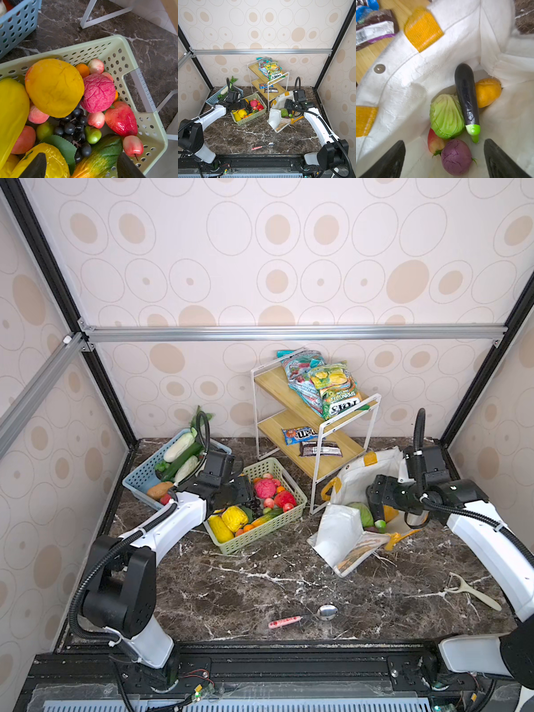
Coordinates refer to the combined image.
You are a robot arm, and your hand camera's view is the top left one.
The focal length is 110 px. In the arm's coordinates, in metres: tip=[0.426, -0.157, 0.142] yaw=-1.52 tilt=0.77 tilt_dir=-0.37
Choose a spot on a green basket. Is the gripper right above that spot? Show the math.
Green basket: pixel (47, 56)
Where the gripper would land: (59, 143)
Offset right in the image ≈ -0.029 m
Offset up in the image ≈ 0.107 m
Image right, in the arm's axes = (cos(yaw), sin(yaw)) = (cos(-1.52), sin(-1.52)) = (0.051, -0.999)
Image up, in the arm's axes = (-sin(yaw), cos(yaw)) = (0.999, 0.051)
Move = offset right · image right + offset up · image up = -0.029 · (0.051, -0.999) + 0.107 · (0.999, 0.051) = (0.105, 0.034) m
Goal = tip + move = (0.426, -0.157) + (0.105, 0.034) = (0.531, -0.123) m
Distance to move = √(0.105² + 0.034²) = 0.110 m
Lined up (within 0.02 m)? 0.110 ≥ 0.02, so no
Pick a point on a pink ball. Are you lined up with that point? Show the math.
Pink ball: pixel (97, 92)
Where the gripper would land: (59, 143)
Offset right in the image ≈ 0.054 m
Offset up in the image ≈ 0.073 m
Image right, in the arm's axes = (cos(yaw), sin(yaw)) = (cos(-1.52), sin(-1.52)) = (0.051, -0.999)
Image up, in the arm's axes = (-sin(yaw), cos(yaw)) = (0.999, 0.051)
Move = offset right · image right + offset up · image up = 0.054 · (0.051, -0.999) + 0.073 · (0.999, 0.051) = (0.076, -0.050) m
Goal = tip + move = (0.426, -0.157) + (0.076, -0.050) = (0.502, -0.207) m
Distance to move = √(0.076² + (-0.050)²) = 0.091 m
Lined up (within 0.02 m)? 0.091 ≥ 0.02, so no
